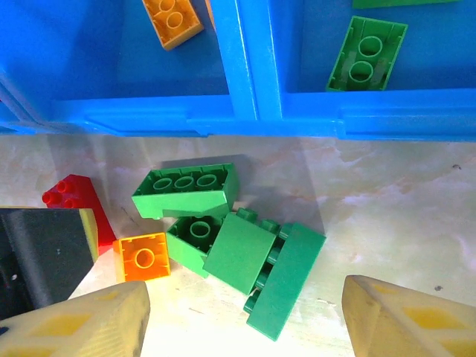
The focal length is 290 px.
### If a hook dragged the orange lego at (143, 258) horizontally until it reached the nearer side edge of the picture, would it move right or left?
Left

### Scanning upward from the bottom edge of the image, which of the green lego at (367, 53) or the orange lego at (143, 258) do you hit last?
The green lego

### Does a band rising from the image's bottom edge touch the green lego at (367, 53) before it touches the orange lego at (143, 258)?
No

### Taking x as the pixel column, increasing rightward, which object would argmin over x return: the green lego at (367, 53) or the orange lego at (143, 258)?
The orange lego

### Rotating the image by a half turn, which half holds the green lego at (367, 53), left or right?
Left

